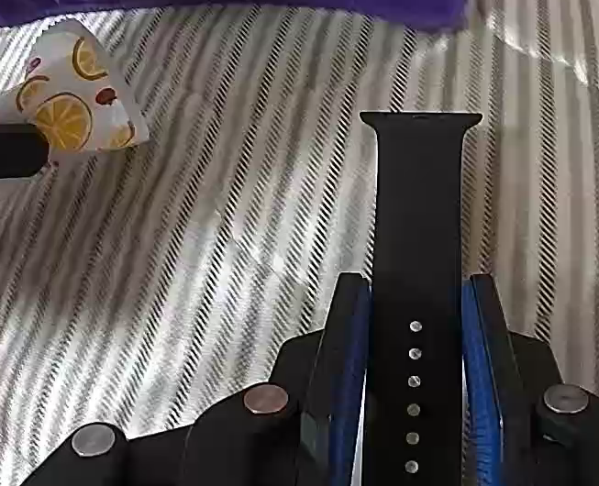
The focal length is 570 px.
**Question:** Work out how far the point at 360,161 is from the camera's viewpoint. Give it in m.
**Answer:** Around 0.170 m.

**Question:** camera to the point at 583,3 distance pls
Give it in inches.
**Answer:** I'd estimate 6.7 in.

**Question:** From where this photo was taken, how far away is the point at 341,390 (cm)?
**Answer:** Roughly 8.9 cm from the viewpoint.

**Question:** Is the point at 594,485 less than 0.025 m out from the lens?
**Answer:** No.

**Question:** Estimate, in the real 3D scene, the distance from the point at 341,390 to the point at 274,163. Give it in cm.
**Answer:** Roughly 10.3 cm in a straight line.

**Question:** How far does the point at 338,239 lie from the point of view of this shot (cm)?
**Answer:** Close to 16.2 cm.

